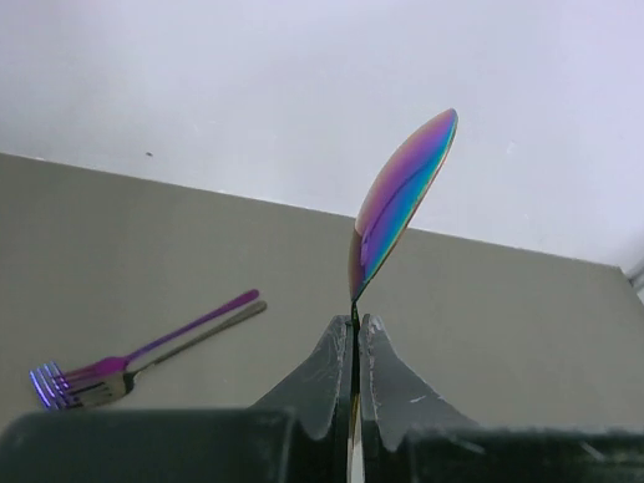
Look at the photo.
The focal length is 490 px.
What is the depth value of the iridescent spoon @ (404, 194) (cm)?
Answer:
11.9 cm
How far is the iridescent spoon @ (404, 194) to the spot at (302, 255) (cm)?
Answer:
48.5 cm
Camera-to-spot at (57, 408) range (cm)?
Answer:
38.9 cm
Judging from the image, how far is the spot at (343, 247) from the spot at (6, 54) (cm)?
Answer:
40.3 cm
